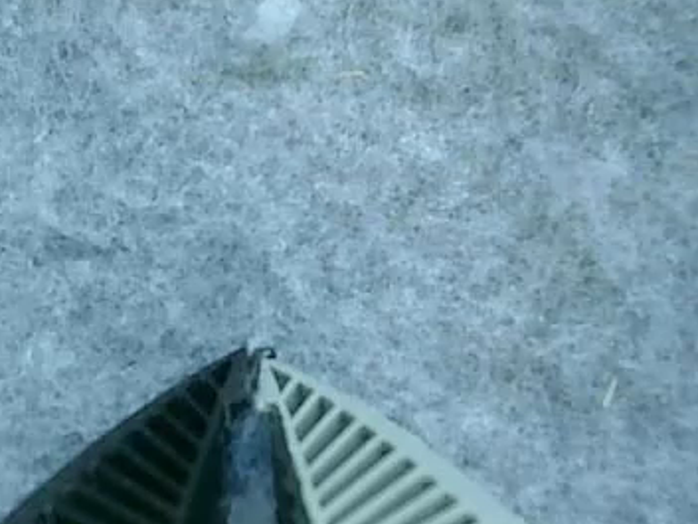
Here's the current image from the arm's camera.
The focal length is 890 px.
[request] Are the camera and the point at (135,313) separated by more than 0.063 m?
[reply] yes
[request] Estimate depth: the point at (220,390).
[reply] 0.119 m
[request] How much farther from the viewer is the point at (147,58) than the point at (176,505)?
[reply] 0.037 m
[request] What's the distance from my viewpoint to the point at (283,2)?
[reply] 0.135 m
